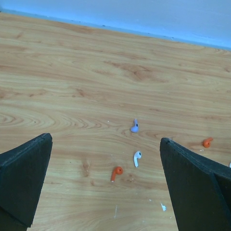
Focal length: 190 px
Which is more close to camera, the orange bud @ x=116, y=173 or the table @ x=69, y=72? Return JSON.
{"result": "orange bud"}
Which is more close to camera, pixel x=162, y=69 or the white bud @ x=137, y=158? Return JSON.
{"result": "white bud @ x=137, y=158"}
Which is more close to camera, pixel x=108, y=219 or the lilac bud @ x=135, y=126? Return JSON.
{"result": "pixel x=108, y=219"}
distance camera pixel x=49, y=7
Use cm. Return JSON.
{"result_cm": 55.4}
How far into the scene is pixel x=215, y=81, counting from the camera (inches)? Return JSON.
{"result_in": 21.5}
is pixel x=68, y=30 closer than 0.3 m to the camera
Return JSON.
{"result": false}
